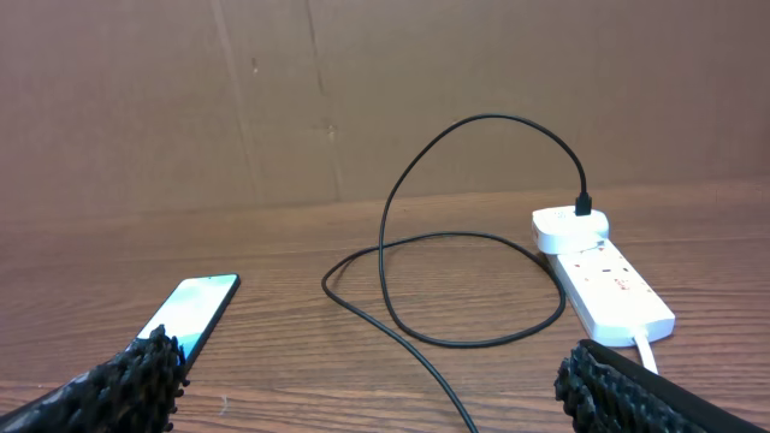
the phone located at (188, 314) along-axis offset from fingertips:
10 inches
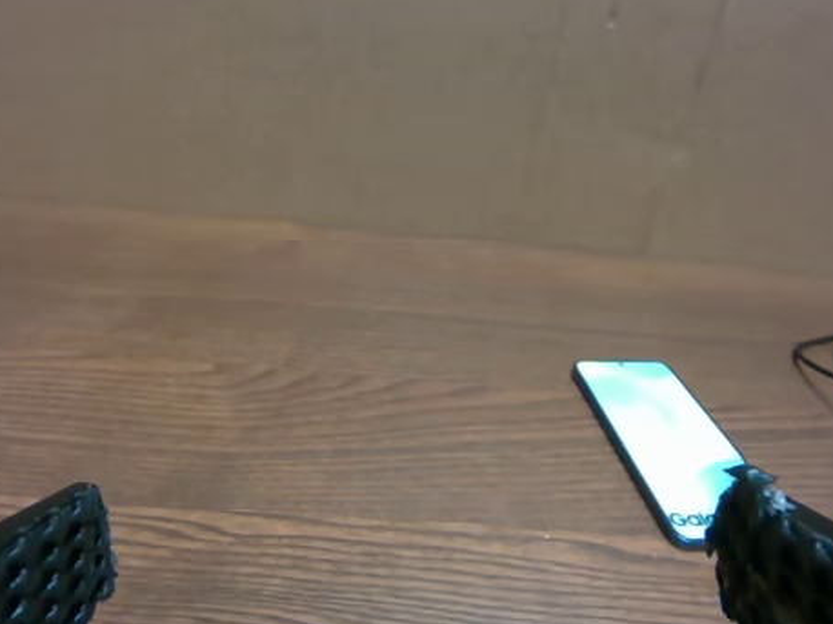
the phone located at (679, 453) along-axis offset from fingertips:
8 inches
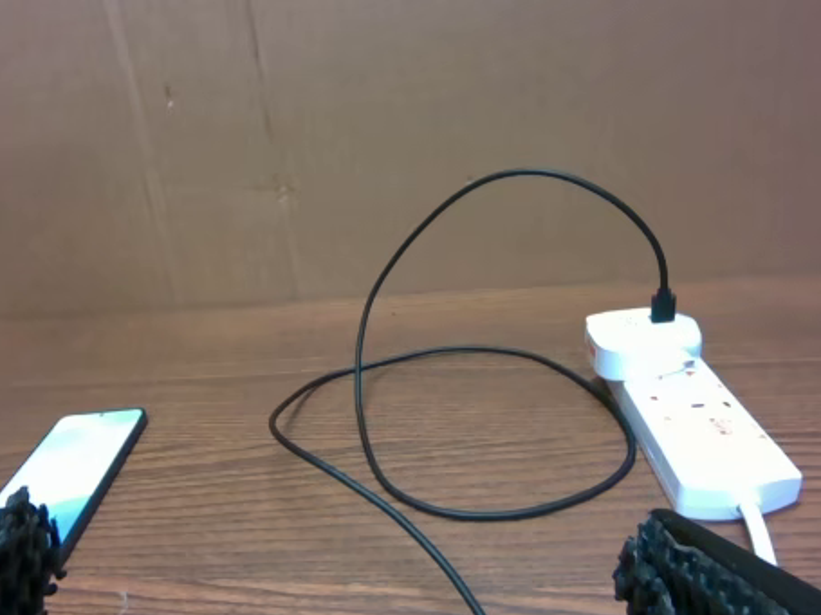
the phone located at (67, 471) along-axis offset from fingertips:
10 inches
